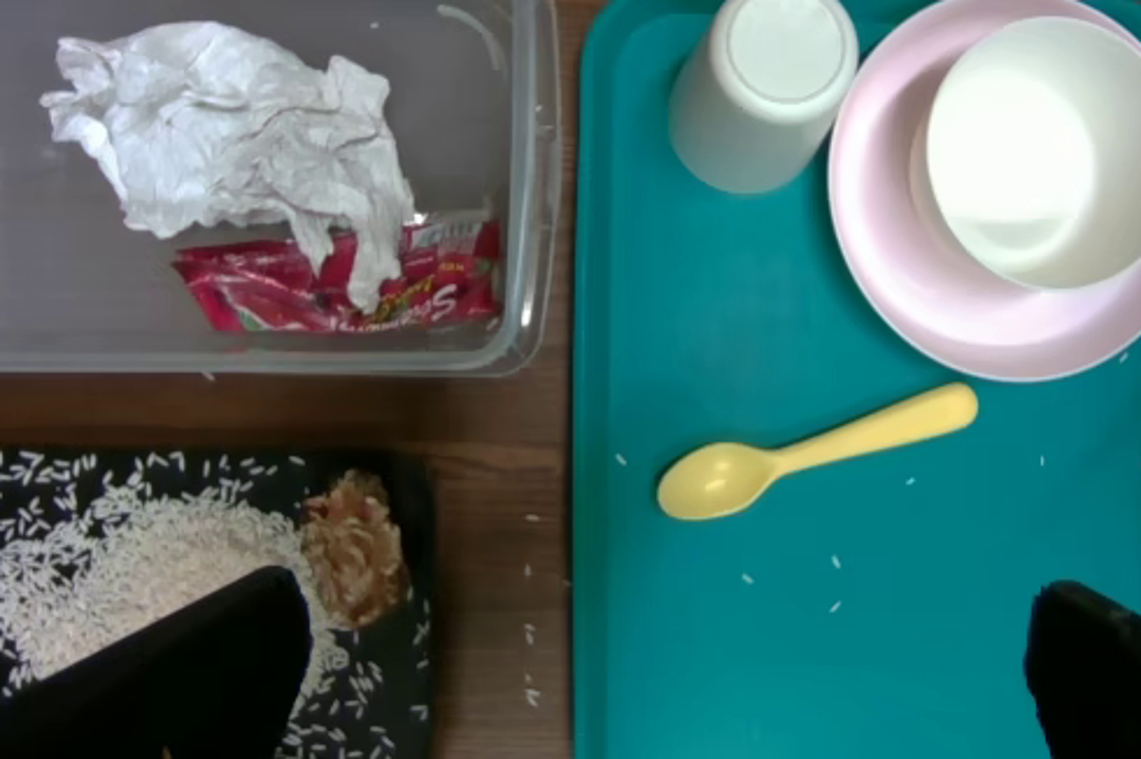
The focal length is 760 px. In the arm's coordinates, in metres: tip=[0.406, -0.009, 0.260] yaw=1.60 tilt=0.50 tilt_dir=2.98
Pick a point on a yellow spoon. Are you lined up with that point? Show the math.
Yellow spoon: pixel (718, 480)
Spot straight below the gripper: (611, 431)
Error right in the image ≈ 0.049 m
Error up in the image ≈ -0.021 m
Image right, in the arm's axes = (cos(yaw), sin(yaw)) = (cos(1.60), sin(1.60)) = (-0.029, 1.000)
Image up, in the arm's axes = (-sin(yaw), cos(yaw)) = (-1.000, -0.029)
Move = error right × image right + error up × image up = 0.049 × (-0.029, 1.000) + (-0.021) × (-1.000, -0.029) = (0.020, 0.050) m
New position = tip + move = (0.406, -0.009) + (0.020, 0.050) = (0.426, 0.041) m
Length of the move = √(0.020² + 0.050²) = 0.054 m
Lined up (within 0.02 m)? 0.054 ≥ 0.02, so no
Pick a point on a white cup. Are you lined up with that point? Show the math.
White cup: pixel (769, 71)
Spot straight below the gripper: (611, 431)
Error right in the image ≈ 0.054 m
Error up in the image ≈ 0.140 m
Image right, in the arm's axes = (cos(yaw), sin(yaw)) = (cos(1.60), sin(1.60)) = (-0.029, 1.000)
Image up, in the arm's axes = (-sin(yaw), cos(yaw)) = (-1.000, -0.029)
Move = error right × image right + error up × image up = 0.054 × (-0.029, 1.000) + 0.140 × (-1.000, -0.029) = (-0.142, 0.050) m
New position = tip + move = (0.406, -0.009) + (-0.142, 0.050) = (0.264, 0.041) m
Length of the move = √((-0.142)² + 0.050²) = 0.151 m
Lined up (within 0.02 m)? 0.151 ≥ 0.02, so no
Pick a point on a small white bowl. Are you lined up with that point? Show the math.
Small white bowl: pixel (1053, 154)
Spot straight below the gripper: (611, 431)
Error right in the image ≈ 0.219 m
Error up in the image ≈ 0.139 m
Image right, in the arm's axes = (cos(yaw), sin(yaw)) = (cos(1.60), sin(1.60)) = (-0.029, 1.000)
Image up, in the arm's axes = (-sin(yaw), cos(yaw)) = (-1.000, -0.029)
Move = error right × image right + error up × image up = 0.219 × (-0.029, 1.000) + 0.139 × (-1.000, -0.029) = (-0.145, 0.215) m
New position = tip + move = (0.406, -0.009) + (-0.145, 0.215) = (0.261, 0.206) m
Length of the move = √((-0.145)² + 0.215²) = 0.259 m
Lined up (within 0.02 m)? 0.259 ≥ 0.02, so no
